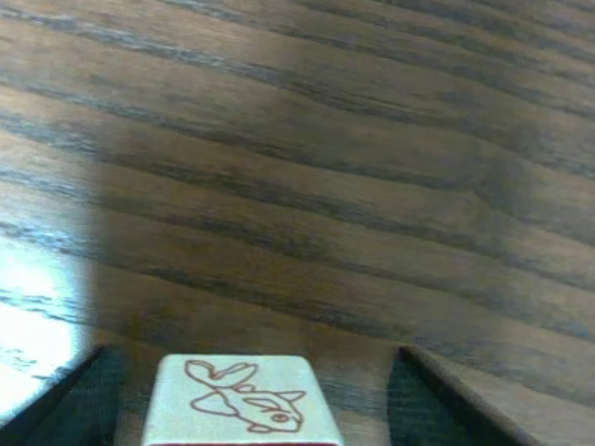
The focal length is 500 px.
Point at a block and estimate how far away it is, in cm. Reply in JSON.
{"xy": [239, 417], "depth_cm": 7.4}
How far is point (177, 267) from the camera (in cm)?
9.7
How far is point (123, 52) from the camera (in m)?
0.093
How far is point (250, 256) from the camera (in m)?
0.098
